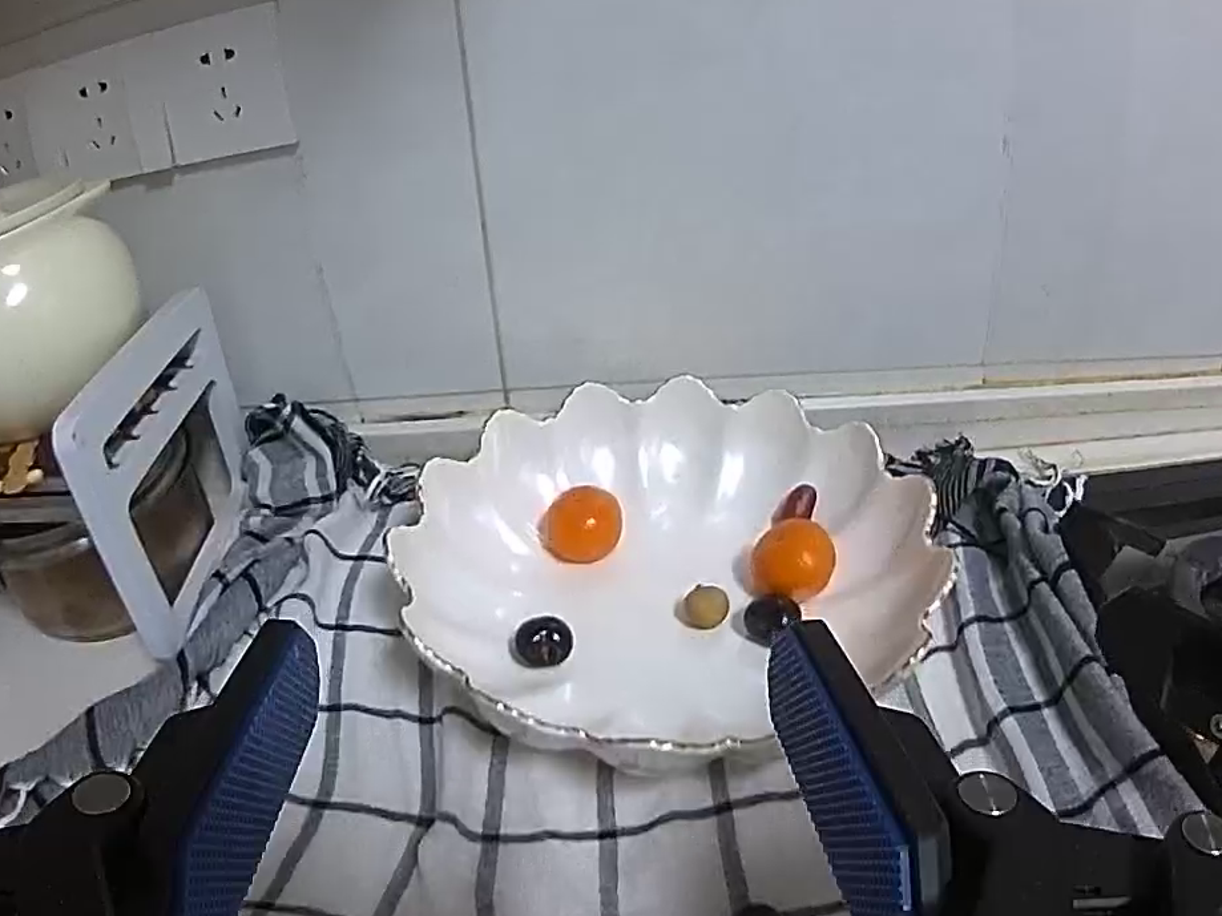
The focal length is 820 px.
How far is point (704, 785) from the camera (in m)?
0.341
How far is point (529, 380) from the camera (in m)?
0.548
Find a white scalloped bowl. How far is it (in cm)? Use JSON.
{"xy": [652, 690], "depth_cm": 38.5}
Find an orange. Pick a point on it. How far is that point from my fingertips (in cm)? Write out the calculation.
Where the fingertips would meet: at (540, 632), depth ≈ 13.1 cm
Orange: at (791, 564), depth ≈ 40.9 cm
Ahead = object depth − fingertip depth = 40.9 − 13.1 = 27.8 cm
Right of the fingertips ≈ 13.1 cm
Down from the fingertips ≈ 4.1 cm
Total distance = √(ahead² + right² + down²) = √(27.8² + 13.1² + 4.1²) = 31.0 cm
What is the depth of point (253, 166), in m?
0.475
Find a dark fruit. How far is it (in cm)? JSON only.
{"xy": [540, 642], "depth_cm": 39.3}
